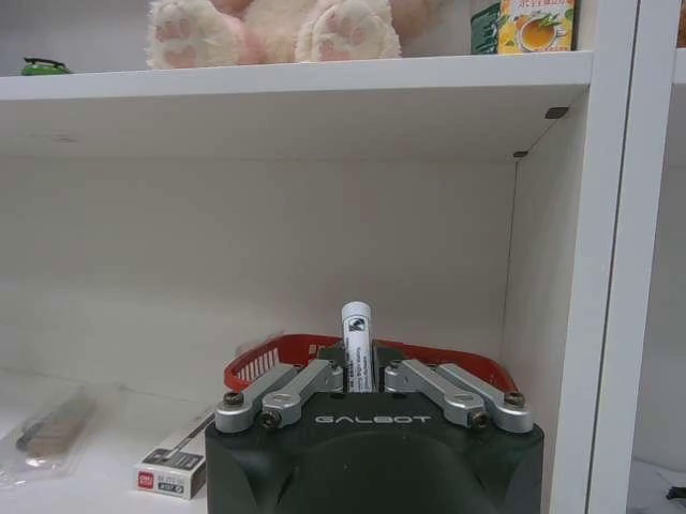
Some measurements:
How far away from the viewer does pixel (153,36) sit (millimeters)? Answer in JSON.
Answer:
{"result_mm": 305}
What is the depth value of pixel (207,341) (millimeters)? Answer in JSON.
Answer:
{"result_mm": 550}
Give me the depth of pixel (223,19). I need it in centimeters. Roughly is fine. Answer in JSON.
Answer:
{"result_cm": 30}
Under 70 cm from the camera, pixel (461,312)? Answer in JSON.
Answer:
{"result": true}
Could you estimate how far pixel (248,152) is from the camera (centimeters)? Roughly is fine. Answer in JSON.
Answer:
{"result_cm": 47}
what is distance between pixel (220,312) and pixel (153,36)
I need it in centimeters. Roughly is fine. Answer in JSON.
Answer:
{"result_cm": 33}
